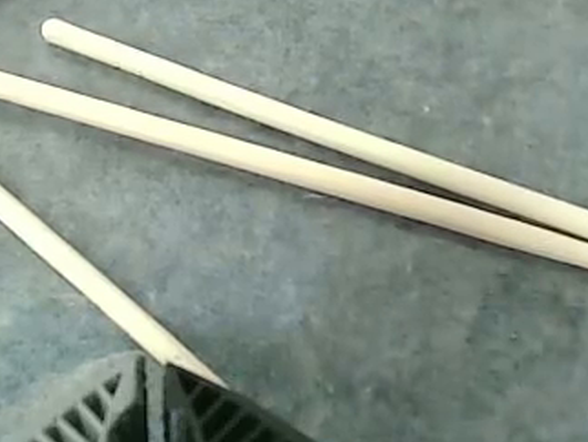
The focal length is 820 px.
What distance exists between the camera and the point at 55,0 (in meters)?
0.192

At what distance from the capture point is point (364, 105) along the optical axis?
189 millimetres

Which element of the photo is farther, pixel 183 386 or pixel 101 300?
pixel 101 300

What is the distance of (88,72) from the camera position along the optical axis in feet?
0.608

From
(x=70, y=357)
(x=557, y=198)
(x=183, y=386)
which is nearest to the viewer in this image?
(x=183, y=386)

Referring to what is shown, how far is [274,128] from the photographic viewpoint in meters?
0.183

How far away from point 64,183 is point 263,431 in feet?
0.285

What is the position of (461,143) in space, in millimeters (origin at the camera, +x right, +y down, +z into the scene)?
(37, -17, 187)

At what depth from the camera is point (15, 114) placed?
0.179m

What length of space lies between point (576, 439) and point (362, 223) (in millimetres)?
59

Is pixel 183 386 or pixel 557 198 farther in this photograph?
pixel 557 198

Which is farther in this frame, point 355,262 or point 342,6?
point 342,6

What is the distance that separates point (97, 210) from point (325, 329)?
0.054 m

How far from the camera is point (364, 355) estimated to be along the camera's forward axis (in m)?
0.166

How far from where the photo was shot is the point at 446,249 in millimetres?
176

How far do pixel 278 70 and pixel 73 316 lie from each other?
73 mm

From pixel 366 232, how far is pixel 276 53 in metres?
0.048

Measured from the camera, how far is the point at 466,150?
0.612 feet

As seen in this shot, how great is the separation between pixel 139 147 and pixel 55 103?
2.1cm

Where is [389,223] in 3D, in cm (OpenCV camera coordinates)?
(2.0, 0.1, 17.7)

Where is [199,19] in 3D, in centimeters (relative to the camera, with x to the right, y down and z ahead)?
(-2.2, -4.7, 19.3)

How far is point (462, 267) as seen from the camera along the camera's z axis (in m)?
0.175

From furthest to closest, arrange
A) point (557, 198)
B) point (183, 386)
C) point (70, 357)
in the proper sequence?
point (557, 198) → point (70, 357) → point (183, 386)
